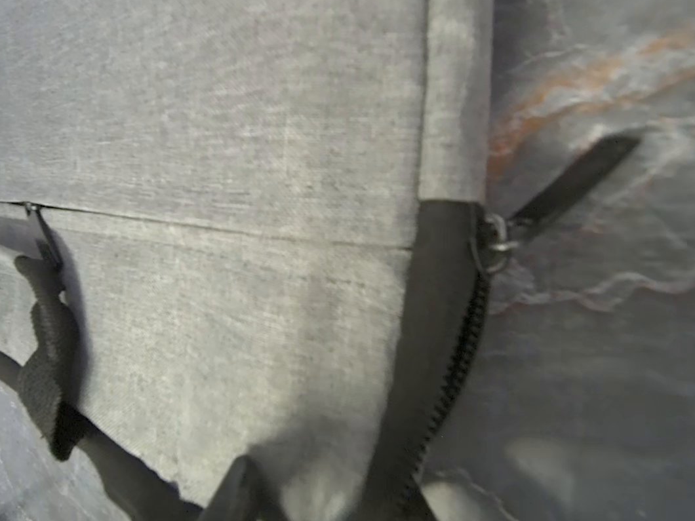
[INFO] measured fingertip distance to the black zipper near x=457, y=369 (millimeters): 40
[INFO] wrist-cam gripper alignment to the grey laptop bag near x=192, y=123 (millimeters; positive means right and down): (-28, -64)
[INFO] camera range to the grey laptop bag near x=192, y=123 (millimeters): 103
